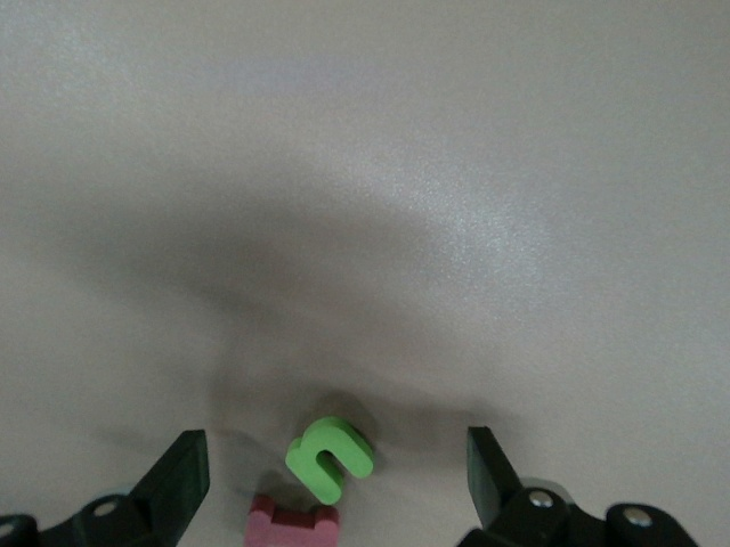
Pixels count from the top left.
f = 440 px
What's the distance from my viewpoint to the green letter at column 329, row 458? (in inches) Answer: ~5.9in.
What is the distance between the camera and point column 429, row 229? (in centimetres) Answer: ~14.5cm.
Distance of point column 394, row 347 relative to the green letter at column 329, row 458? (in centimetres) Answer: ~4.5cm.
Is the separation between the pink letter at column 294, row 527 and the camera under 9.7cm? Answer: No.
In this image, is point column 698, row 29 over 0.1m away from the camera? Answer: Yes.
